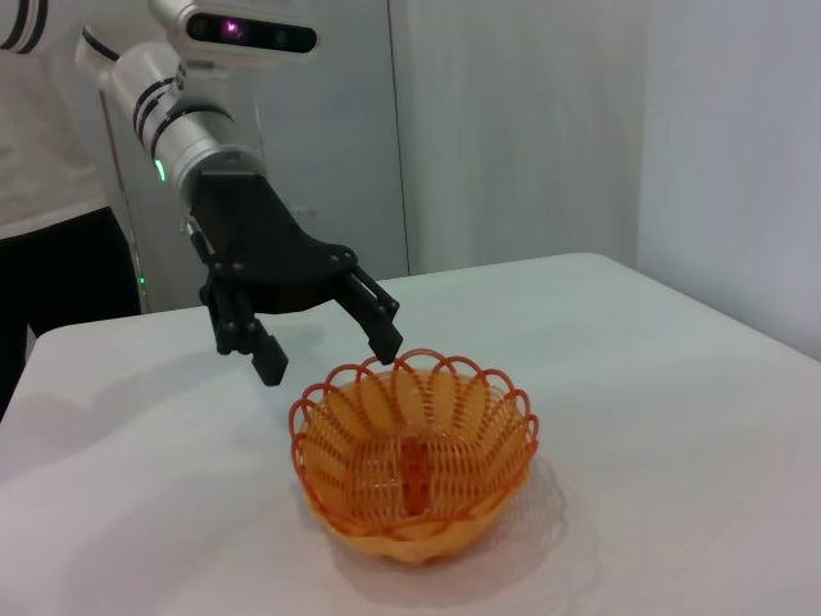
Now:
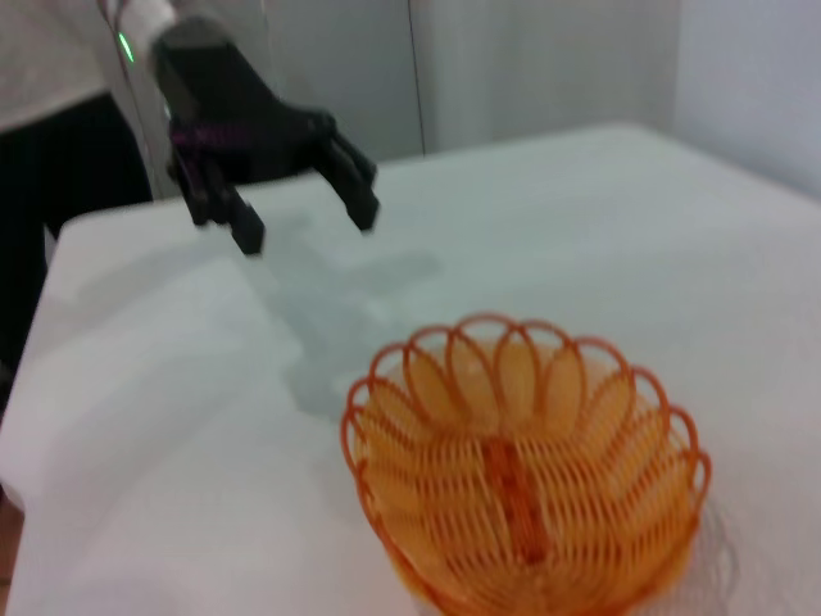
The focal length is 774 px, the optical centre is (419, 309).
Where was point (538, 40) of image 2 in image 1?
[519, 170]
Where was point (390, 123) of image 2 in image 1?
[379, 242]
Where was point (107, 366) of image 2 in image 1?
[70, 477]
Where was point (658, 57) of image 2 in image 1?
[630, 190]
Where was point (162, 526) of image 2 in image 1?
out of view
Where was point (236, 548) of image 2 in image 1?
out of view
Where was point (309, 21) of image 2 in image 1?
[305, 146]
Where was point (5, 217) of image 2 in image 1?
out of view
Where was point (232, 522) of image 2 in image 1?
out of view
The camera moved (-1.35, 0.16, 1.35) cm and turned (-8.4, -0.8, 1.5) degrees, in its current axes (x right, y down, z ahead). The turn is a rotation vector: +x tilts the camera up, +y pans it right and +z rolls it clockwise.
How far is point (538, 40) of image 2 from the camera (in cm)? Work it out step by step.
In image 1: (519, 170)
Lens distortion: small
Without the rotation = (519, 170) rotated by (8.4, 0.8, -1.5) degrees = (529, 46)
Parallax in x = 529 - 538 = -9 px, too small to triangulate
Depth by eye: about 135.9 cm
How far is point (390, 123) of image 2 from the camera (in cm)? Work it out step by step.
In image 1: (379, 242)
Lens distortion: small
Without the rotation = (379, 242) rotated by (8.4, 0.8, -1.5) degrees = (386, 126)
Parallax in x = 386 - 390 = -4 px, too small to triangulate
Depth by eye: about 202.7 cm
